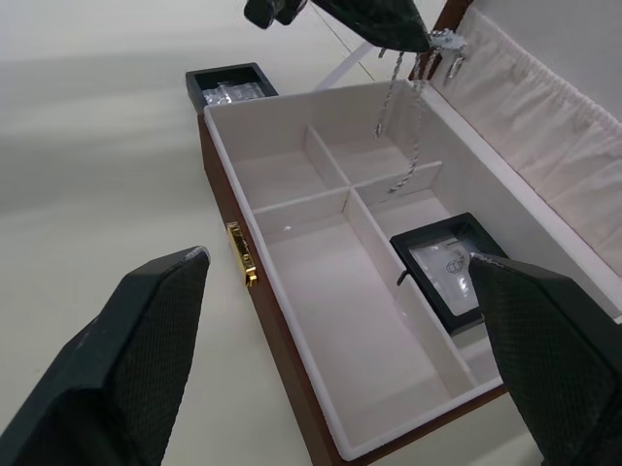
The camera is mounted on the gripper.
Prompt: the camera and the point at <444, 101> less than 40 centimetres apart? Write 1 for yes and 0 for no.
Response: 1

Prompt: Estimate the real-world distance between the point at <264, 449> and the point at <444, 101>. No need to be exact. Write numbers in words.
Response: Twenty-seven centimetres

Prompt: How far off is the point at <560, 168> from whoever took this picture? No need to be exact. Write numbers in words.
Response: Twenty-three centimetres

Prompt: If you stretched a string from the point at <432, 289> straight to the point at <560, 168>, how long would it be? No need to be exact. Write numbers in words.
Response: Eleven centimetres

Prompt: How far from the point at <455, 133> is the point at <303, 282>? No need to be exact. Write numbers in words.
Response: Fifteen centimetres

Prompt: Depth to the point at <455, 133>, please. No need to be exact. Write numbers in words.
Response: Twenty-seven centimetres

